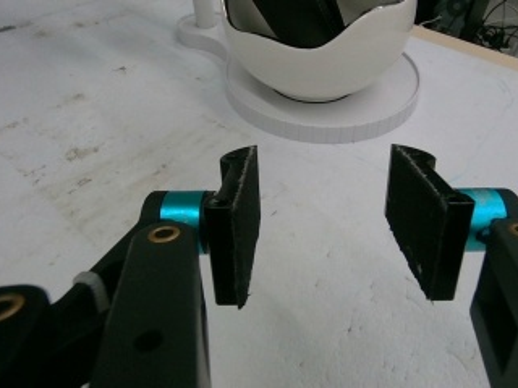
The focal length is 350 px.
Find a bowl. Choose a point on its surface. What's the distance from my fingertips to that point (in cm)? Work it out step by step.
Where the fingertips would meet: at (323, 214), depth: about 11.2 cm
Bowl: at (318, 75), depth: about 22.7 cm
Ahead = object depth - fingertip depth = 22.7 - 11.2 = 11.5 cm
Right of the fingertips: about 0.6 cm
Down from the fingertips: about -8.3 cm
Straight-line distance = sqrt(ahead^2 + right^2 + down^2) = sqrt(11.5^2 + 0.6^2 + (-8.3)^2) = 14.2 cm
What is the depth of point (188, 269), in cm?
6.5
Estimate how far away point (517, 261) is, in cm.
6.5
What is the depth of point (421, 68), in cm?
33.3
